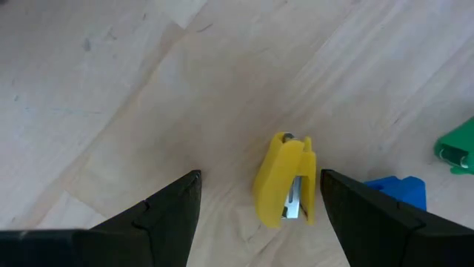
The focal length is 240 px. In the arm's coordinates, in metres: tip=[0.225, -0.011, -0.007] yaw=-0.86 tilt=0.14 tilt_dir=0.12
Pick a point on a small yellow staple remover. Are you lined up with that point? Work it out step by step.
Small yellow staple remover: at (285, 182)
Where the gripper would land: (261, 177)
Error right in the picture: about 0.007 m
Error up in the picture: about 0.004 m
Picture right, in the arm's axes = (cos(yaw), sin(yaw)) = (cos(-0.86), sin(-0.86)) = (0.652, -0.758)
Picture up, in the arm's axes = (-sin(yaw), cos(yaw)) = (0.758, 0.652)
Move = error right * picture right + error up * picture up = 0.007 * (0.652, -0.758) + 0.004 * (0.758, 0.652) = (0.008, -0.003) m
Target = tip + move = (0.225, -0.011) + (0.008, -0.003) = (0.233, -0.014) m
Distance to move = sqrt(0.008^2 + (-0.003)^2) = 0.009 m
Lined up (within 0.02 m)? 0.009 < 0.02, so yes
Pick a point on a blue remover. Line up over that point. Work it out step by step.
Blue remover: at (401, 188)
Where the gripper would land: (261, 177)
Error right in the picture: about 0.061 m
Error up in the picture: about -0.004 m
Picture right, in the arm's axes = (cos(yaw), sin(yaw)) = (cos(-0.86), sin(-0.86)) = (0.652, -0.758)
Picture up, in the arm's axes = (-sin(yaw), cos(yaw)) = (0.758, 0.652)
Move = error right * picture right + error up * picture up = 0.061 * (0.652, -0.758) + (-0.004) * (0.758, 0.652) = (0.037, -0.049) m
Target = tip + move = (0.225, -0.011) + (0.037, -0.049) = (0.262, -0.060) m
Distance to move = sqrt(0.037^2 + (-0.049)^2) = 0.061 m
Lined up to begin with (within 0.02 m)? 0.061 >= 0.02, so no
